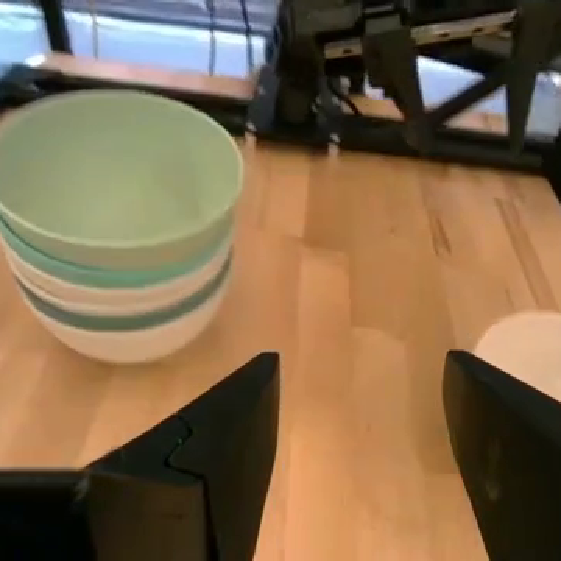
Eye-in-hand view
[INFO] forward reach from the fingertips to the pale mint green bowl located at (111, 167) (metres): 0.274
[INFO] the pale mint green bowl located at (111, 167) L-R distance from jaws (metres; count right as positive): -0.158
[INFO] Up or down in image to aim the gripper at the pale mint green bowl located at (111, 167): up
